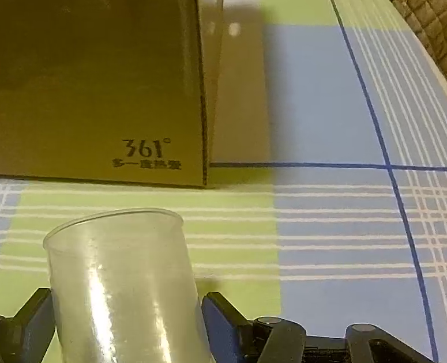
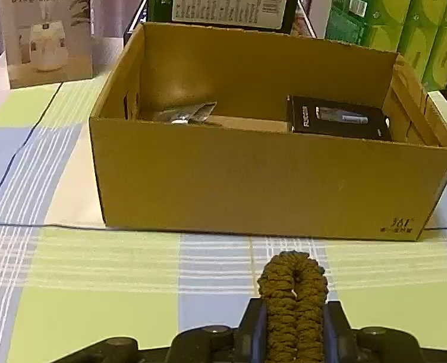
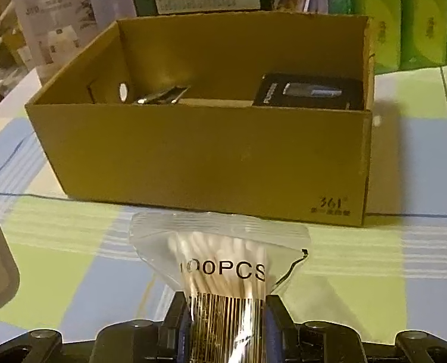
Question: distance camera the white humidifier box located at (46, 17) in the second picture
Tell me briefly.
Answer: Its depth is about 567 mm.

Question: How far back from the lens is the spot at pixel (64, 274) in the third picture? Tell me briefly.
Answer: The depth is 415 mm.

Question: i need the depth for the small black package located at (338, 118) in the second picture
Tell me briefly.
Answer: I'd say 542 mm.

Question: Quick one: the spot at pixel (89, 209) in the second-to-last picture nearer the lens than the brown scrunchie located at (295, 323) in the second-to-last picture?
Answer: No

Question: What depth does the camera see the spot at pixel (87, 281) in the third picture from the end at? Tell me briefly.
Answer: 124 mm, roughly.

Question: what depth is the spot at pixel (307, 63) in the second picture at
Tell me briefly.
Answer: Approximately 543 mm.

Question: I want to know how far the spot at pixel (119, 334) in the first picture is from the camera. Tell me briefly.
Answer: 117 mm.

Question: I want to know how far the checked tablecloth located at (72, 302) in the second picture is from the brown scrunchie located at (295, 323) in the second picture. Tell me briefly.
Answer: Somewhere around 281 mm.

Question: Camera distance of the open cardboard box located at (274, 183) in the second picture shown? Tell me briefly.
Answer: Around 397 mm.

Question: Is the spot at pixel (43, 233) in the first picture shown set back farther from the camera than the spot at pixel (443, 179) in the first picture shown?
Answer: No

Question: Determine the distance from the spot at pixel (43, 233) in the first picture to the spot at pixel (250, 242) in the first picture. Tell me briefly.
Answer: Roughly 111 mm.

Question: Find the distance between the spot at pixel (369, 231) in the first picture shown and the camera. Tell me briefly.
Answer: 225 mm.

